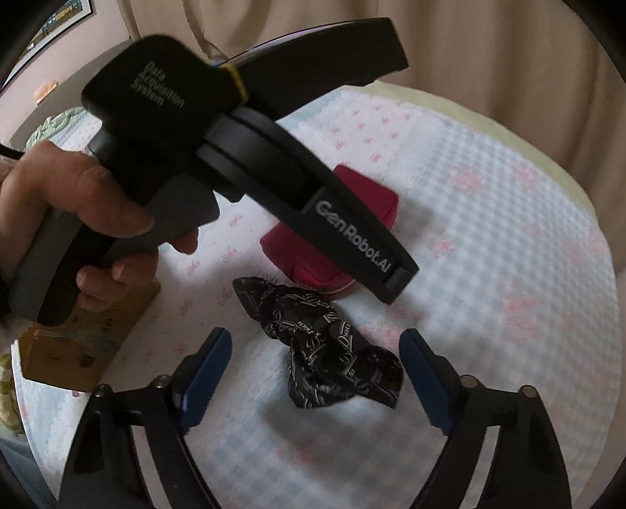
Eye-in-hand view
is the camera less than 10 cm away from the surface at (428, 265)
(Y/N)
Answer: N
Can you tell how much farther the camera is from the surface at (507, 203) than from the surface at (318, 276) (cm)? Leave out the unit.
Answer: 5.0
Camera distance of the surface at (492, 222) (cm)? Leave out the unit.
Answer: 19.6
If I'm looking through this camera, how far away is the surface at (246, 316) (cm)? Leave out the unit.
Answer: 18.2
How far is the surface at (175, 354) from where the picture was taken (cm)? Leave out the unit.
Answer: 17.1
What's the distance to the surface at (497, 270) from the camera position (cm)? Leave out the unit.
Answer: 17.2
